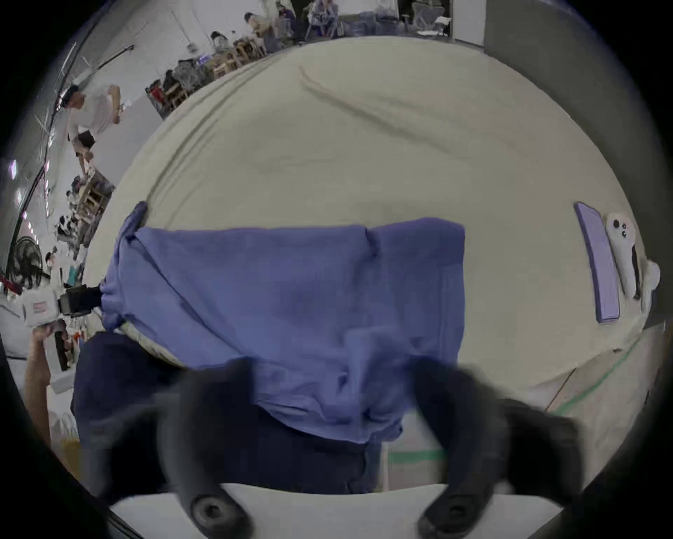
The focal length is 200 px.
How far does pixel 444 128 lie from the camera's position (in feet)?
0.695

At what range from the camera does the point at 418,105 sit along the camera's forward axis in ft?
0.703

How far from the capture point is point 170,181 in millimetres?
294

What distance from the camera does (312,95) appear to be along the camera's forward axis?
0.829ft

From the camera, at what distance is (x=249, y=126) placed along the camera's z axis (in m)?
0.272

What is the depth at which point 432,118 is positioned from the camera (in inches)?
8.38
